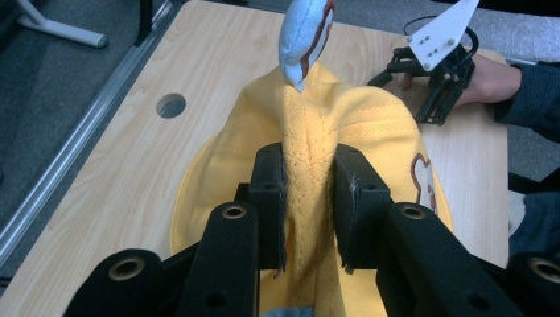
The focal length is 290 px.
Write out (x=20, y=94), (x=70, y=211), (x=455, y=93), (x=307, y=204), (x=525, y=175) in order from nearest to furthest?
1. (x=307, y=204)
2. (x=455, y=93)
3. (x=70, y=211)
4. (x=525, y=175)
5. (x=20, y=94)

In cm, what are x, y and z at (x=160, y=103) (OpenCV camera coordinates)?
(-19.9, -9.2, 47.5)

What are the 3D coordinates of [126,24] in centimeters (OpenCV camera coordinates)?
(-78.0, -68.2, 144.1)

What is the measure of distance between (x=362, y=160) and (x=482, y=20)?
1618mm

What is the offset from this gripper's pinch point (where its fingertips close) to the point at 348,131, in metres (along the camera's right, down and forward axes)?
(0.023, -0.021, 0.025)

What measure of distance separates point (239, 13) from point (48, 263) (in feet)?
1.667

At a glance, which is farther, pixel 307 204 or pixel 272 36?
pixel 272 36

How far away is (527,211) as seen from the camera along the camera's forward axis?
41.0cm

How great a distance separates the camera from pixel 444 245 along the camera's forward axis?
6.0 cm

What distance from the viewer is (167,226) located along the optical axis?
390 millimetres

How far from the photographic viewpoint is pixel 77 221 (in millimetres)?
400

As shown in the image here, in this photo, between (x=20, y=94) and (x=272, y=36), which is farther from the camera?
(x=20, y=94)

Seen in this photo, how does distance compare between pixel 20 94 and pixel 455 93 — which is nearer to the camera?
pixel 455 93

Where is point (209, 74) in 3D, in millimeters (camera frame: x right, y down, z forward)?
(-122, -145, 493)

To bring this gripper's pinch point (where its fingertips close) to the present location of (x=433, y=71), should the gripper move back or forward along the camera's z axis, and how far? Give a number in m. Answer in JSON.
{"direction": "forward", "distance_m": 0.243}

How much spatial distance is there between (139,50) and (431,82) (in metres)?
1.377

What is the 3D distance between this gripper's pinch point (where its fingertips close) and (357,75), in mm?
410

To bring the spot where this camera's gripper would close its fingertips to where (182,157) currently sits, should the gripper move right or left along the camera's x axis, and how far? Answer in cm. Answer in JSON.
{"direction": "left", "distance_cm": 15.6}

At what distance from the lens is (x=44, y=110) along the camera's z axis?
1.245m

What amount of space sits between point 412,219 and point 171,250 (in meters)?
0.357

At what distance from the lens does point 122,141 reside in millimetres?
448

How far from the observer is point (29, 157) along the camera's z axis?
115.1 centimetres

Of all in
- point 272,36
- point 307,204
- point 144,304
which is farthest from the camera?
point 272,36

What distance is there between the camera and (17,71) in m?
1.348

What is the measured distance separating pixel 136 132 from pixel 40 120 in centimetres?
112.0

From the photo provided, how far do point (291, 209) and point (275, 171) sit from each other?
0.014 m

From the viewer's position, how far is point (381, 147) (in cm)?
13.9
